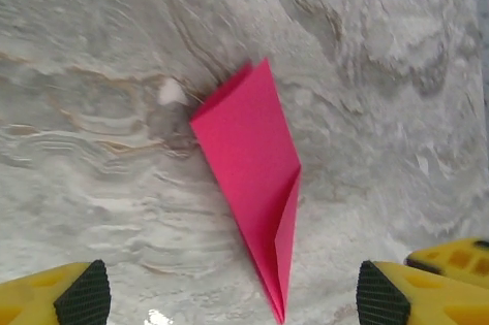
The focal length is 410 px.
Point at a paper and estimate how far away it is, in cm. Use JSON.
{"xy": [253, 163], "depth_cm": 30.0}
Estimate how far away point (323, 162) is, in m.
0.365
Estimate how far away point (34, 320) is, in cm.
6.3
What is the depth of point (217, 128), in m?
0.276
